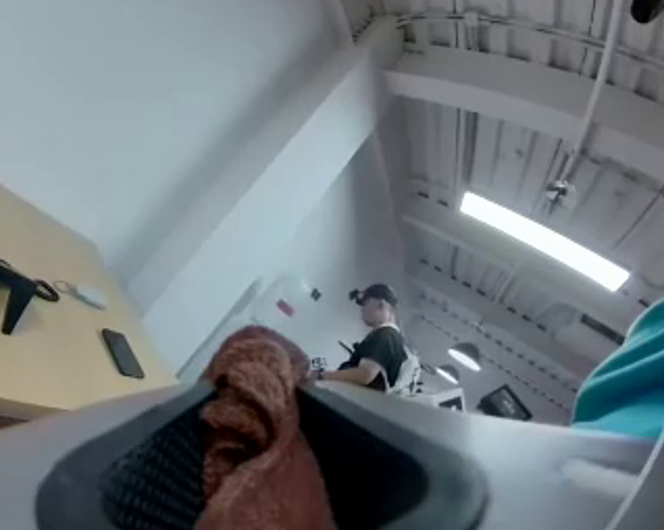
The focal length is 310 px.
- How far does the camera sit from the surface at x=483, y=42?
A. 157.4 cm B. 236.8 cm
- A.
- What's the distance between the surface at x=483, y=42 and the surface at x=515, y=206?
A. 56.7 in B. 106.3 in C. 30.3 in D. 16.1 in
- A.
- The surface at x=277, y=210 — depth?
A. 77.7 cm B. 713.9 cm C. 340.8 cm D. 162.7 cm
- D.
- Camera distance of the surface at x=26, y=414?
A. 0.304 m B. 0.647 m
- A.
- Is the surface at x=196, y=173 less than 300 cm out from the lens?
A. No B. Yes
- B.
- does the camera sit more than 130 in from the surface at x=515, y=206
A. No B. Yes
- A.
